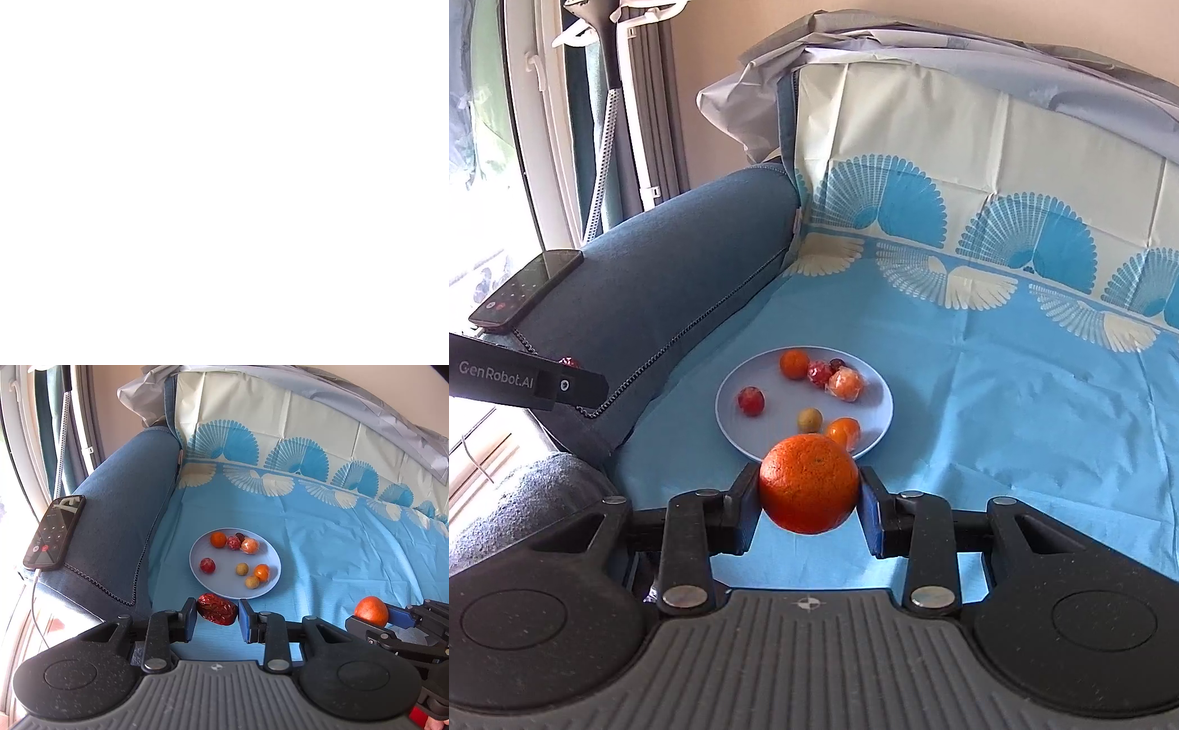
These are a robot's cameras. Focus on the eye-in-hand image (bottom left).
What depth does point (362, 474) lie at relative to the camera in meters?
0.70

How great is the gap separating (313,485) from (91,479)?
75.6 cm

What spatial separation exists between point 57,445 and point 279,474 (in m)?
0.85

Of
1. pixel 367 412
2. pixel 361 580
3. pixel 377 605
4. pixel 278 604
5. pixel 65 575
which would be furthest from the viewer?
pixel 367 412

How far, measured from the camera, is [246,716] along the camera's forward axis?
39 mm

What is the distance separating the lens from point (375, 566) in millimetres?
491

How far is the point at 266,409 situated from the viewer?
0.60 meters

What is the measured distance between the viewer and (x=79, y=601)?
0.23 metres

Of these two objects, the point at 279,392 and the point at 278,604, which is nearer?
the point at 278,604

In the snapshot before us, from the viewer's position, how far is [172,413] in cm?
61.9

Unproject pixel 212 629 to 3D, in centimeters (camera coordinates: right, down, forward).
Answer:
(-1.1, 13.8, 36.0)

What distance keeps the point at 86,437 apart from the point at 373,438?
1170mm

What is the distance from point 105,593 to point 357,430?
3.170 ft

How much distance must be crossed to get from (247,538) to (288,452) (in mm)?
445

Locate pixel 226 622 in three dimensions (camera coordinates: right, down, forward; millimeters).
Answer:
(5, 46, 135)

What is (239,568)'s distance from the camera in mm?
434

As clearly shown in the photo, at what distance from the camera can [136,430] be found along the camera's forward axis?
0.83 meters

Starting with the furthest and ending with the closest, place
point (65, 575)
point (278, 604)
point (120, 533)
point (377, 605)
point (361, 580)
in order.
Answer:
point (361, 580)
point (278, 604)
point (120, 533)
point (65, 575)
point (377, 605)

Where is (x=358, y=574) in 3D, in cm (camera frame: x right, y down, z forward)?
(37.5, 5.9, 46.8)

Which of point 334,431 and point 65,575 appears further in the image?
point 334,431

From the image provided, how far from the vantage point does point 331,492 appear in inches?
28.77

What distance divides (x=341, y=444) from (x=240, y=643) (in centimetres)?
80.4

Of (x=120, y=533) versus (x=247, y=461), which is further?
(x=247, y=461)
